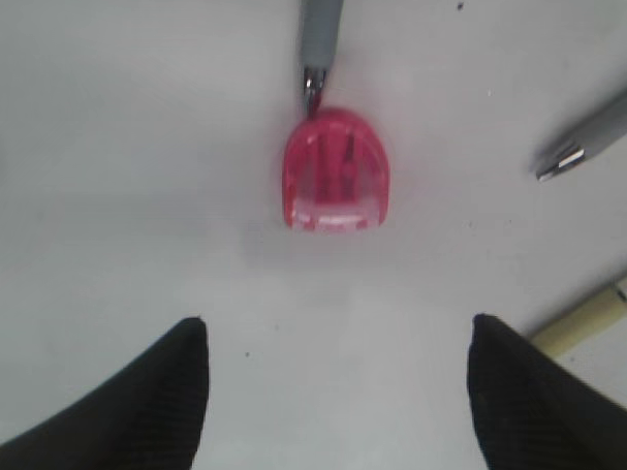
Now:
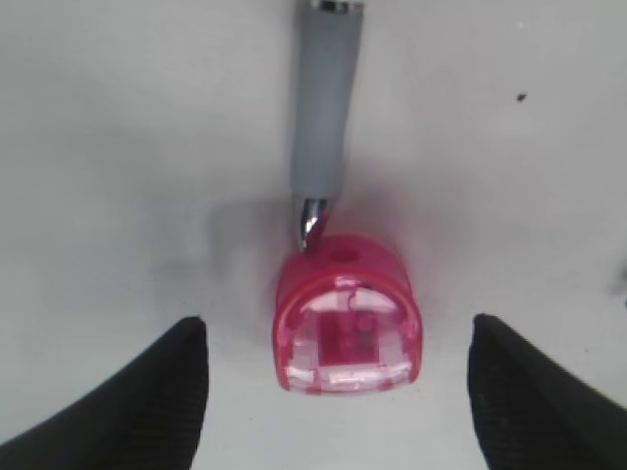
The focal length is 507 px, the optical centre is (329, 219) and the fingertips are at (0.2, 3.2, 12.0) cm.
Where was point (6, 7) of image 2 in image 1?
out of view
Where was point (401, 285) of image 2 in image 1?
[375, 142]
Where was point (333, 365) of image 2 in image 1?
[324, 206]
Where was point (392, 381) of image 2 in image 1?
[366, 222]
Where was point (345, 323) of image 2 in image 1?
[334, 170]
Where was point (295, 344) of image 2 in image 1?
[297, 183]
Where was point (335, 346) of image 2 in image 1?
[325, 190]
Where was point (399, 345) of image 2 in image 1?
[373, 191]
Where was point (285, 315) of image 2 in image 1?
[291, 160]
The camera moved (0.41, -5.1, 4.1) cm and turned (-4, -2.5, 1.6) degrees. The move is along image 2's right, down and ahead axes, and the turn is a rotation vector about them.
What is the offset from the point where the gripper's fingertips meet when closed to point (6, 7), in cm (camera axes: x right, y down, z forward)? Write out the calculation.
Same point in image 1: out of view, so can't triangulate
Depth ≈ 10.1 cm
Right of the camera = (x - centre x) * depth / focal length = (6 - 329) * 10.1 / 507 = -6.4 cm
Down from the camera = (y - centre y) * depth / focal length = (7 - 219) * 10.1 / 507 = -4.2 cm
Offset = (right, down, depth) - fingertips = (-6.4, -4.2, 10.1) - (0.2, 3.2, 12.0) = (-6.6, -7.4, -1.9) cm
If I closed now, would that point be between the fingertips? no
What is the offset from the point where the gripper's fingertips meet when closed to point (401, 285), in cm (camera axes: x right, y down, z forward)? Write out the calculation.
Same point in image 1: (375, 142)
Lens distortion: small
Corrected for the turn = (375, 142) rotated by (4, 2.5, -1.6) degrees = (395, 103)
Shift in y = 103 - 285 = -182 px
Pixels from centre = 103 - 219 = -116 px
Depth = (focal length * move down - pixels from centre * move ahead) / shift = (507 * (-5.1) - (-116) * 4.1) / (-182) = (-2585.7 - (-475.6)) / (-182) = -2110.1 / (-182) = 11.6 cm
Right of the camera = (x - centre x) * depth / focal length = (401 - 329) * 11.6 / 507 = 1.6 cm
Down from the camera = (y - centre y) * depth / focal length = (285 - 219) * 11.6 / 507 = 1.5 cm
Offset = (right, down, depth) - fingertips = (1.6, 1.5, 11.6) - (0.2, 3.2, 12.0) = (1.4, -1.7, -0.4) cm
If I closed now, would that point be between the fingertips? maybe
